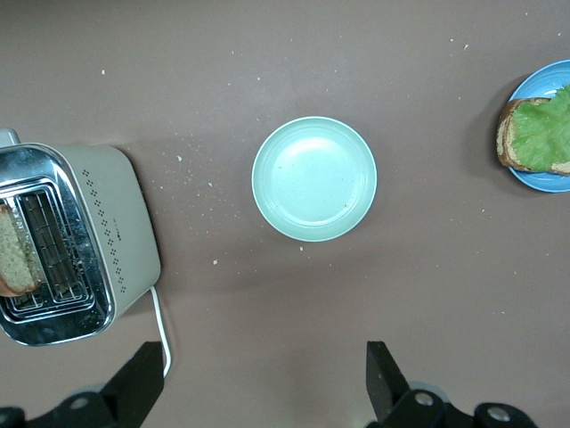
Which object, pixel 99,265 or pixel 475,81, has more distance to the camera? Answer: Pixel 475,81 is further away.
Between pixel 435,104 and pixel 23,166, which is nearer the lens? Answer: Pixel 23,166 is closer to the camera.
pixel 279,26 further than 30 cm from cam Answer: yes
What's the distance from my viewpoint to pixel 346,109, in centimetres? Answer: 54.6 cm or so.
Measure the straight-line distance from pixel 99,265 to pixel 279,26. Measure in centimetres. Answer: Looks like 42.6 cm.
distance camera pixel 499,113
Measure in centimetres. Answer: It's roughly 54.3 cm from the lens.
